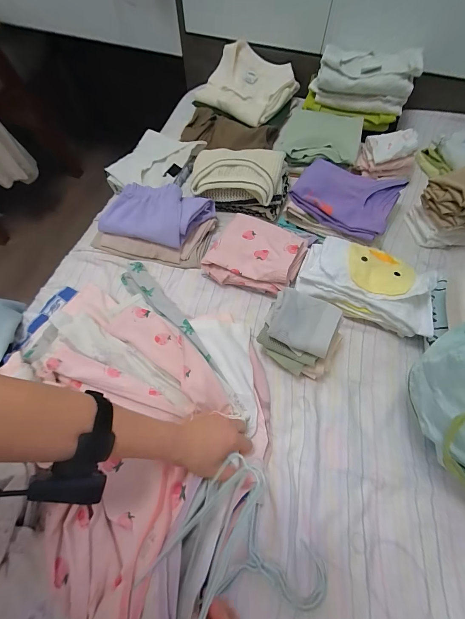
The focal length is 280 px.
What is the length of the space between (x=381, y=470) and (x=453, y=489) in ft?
0.335

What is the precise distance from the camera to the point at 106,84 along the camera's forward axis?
106.9 centimetres

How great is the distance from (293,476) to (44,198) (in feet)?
5.437

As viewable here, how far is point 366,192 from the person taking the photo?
1.913ft

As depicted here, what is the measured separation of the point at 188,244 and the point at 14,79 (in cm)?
116.6

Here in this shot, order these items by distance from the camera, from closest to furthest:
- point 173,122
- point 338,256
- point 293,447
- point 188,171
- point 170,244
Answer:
point 293,447, point 338,256, point 170,244, point 188,171, point 173,122

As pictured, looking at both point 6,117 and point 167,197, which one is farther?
point 6,117

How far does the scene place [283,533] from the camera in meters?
0.382

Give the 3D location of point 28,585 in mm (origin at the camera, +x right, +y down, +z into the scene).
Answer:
(-226, 306, 312)

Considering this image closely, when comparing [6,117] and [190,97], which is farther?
[6,117]

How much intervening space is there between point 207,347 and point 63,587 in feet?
1.122

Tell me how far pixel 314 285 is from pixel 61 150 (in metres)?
1.441

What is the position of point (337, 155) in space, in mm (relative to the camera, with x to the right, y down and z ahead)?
(242, -357, 650)

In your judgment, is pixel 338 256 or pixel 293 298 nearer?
pixel 293 298

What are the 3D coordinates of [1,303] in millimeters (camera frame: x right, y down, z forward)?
(-465, -12, 568)

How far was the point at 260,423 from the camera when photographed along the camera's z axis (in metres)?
0.451

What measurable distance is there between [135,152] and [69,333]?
518 millimetres

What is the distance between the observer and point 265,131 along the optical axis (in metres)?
0.713

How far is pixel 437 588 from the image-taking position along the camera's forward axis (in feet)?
1.195

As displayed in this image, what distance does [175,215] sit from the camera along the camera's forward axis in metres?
0.604

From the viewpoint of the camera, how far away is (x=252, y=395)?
460 millimetres

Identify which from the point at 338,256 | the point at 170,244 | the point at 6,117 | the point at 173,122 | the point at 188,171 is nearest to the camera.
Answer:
the point at 338,256

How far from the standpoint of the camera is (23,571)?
317mm
